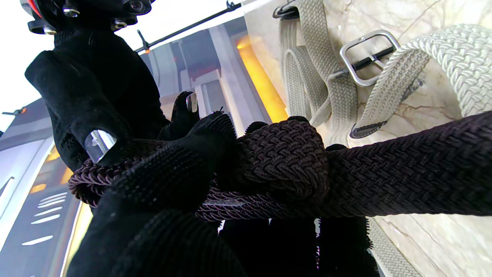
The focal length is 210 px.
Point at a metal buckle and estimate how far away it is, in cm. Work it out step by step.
Position in the image: (371, 60)
Edge pixels: (348, 70), (398, 44)
Span in the image = √((398 - 348)² + (70 - 44)²) = 56 px
True span ≈ 4.4 cm
Distance = focal length × true span / span in the image = 210 × 4.4 / 56 = 16.5 cm
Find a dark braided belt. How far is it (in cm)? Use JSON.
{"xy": [419, 173], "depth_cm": 8.2}
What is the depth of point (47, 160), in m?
0.704
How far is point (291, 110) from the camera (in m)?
0.384
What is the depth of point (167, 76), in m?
0.886
